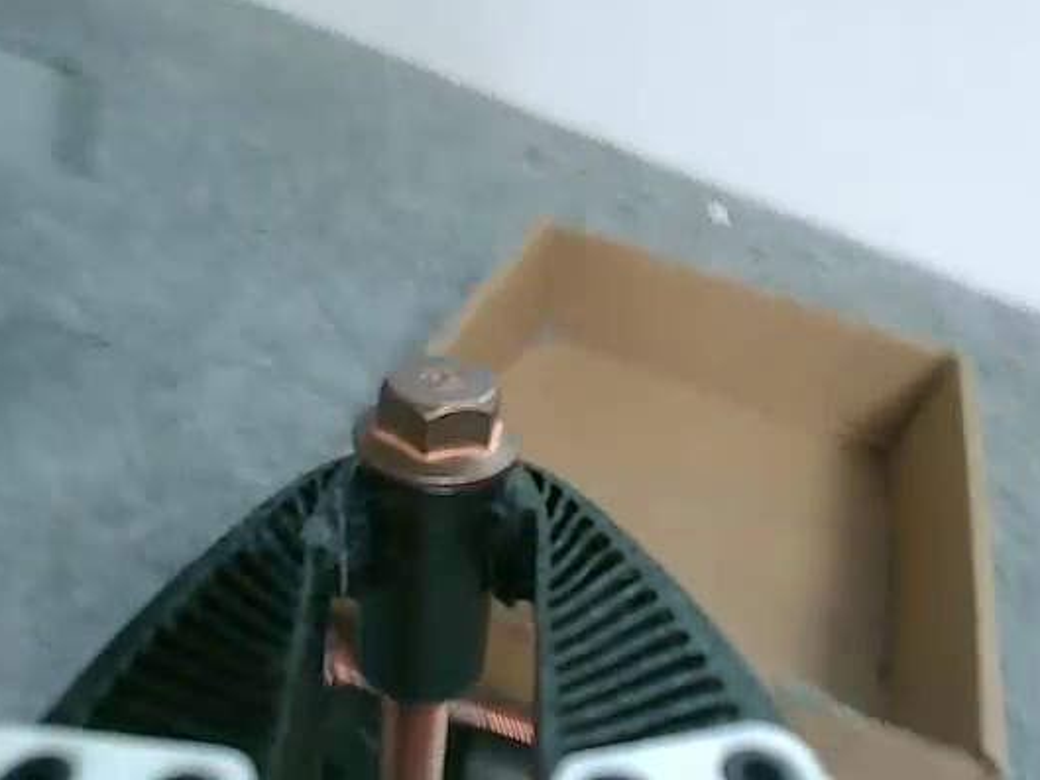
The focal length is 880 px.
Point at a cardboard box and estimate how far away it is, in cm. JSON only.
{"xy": [785, 450], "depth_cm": 31.4}
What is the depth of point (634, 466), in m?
0.298
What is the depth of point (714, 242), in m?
0.434
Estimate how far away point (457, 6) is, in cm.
53.3
